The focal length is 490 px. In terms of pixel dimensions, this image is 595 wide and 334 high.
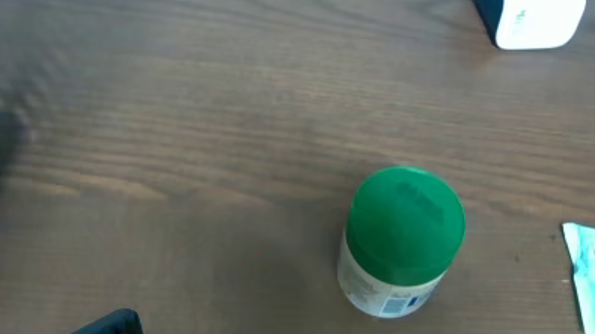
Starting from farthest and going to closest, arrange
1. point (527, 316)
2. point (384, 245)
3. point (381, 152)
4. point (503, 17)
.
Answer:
point (503, 17) > point (381, 152) > point (527, 316) > point (384, 245)

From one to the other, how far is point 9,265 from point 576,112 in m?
0.463

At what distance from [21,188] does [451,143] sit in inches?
12.71

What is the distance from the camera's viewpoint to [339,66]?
1.473 ft

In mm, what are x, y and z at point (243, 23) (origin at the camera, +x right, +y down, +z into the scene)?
(-49, -137, 478)

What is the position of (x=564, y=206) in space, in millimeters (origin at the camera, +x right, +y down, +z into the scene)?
(215, 32, 367)

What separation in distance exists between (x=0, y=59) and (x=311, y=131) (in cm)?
26.4

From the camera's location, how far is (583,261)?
33.2cm

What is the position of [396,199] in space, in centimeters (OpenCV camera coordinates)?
(5.6, 1.8, 27.0)

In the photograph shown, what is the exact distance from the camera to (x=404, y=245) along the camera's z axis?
258mm

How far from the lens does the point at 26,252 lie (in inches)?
13.58

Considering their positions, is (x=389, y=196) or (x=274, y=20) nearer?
(x=389, y=196)

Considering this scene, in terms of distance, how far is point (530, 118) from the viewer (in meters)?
0.420

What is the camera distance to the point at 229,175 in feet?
1.248

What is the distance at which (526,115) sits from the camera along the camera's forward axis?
16.62 inches

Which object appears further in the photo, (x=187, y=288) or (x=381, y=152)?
(x=381, y=152)

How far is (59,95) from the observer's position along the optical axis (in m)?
0.422

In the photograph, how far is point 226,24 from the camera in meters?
0.477

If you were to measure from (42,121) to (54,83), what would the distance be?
1.57 inches

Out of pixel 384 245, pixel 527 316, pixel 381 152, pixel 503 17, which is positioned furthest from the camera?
pixel 503 17

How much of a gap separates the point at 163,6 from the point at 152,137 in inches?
6.20

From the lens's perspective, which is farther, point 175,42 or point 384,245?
point 175,42

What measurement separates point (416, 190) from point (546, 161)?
0.615 ft
